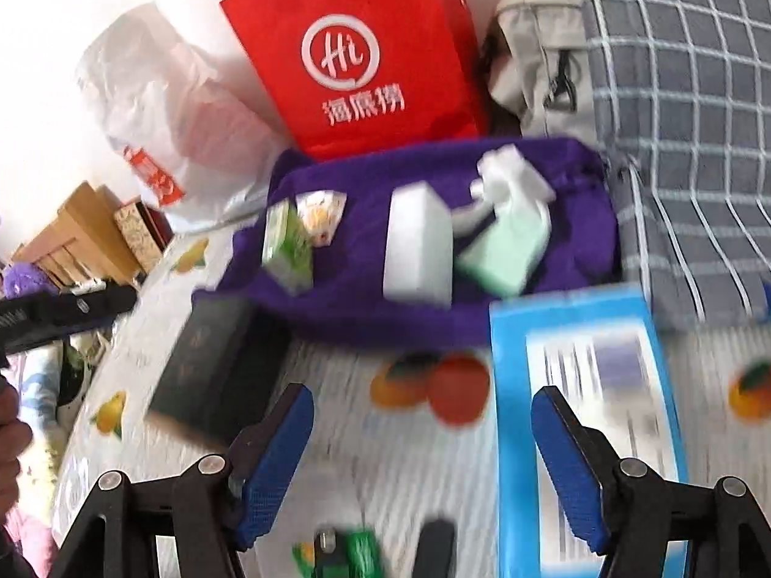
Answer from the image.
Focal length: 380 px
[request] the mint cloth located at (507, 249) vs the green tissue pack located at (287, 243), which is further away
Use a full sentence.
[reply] Of the mint cloth located at (507, 249) and the green tissue pack located at (287, 243), the more distant from the viewpoint is the green tissue pack.
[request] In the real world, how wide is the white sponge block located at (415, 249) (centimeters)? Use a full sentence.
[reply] The span of the white sponge block located at (415, 249) from edge to edge is 5 centimeters.
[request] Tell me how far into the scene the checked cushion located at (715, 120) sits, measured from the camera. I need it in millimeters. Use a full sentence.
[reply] The distance between the lens and the checked cushion located at (715, 120) is 220 millimeters.
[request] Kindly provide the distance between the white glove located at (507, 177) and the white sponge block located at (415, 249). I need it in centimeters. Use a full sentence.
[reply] The white glove located at (507, 177) and the white sponge block located at (415, 249) sit about 9 centimeters from each other.
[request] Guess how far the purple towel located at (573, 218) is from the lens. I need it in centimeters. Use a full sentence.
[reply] The purple towel located at (573, 218) lies at roughly 26 centimeters from the camera.
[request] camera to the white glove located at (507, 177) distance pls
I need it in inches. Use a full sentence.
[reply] The z-distance from the camera to the white glove located at (507, 177) is 10 inches.
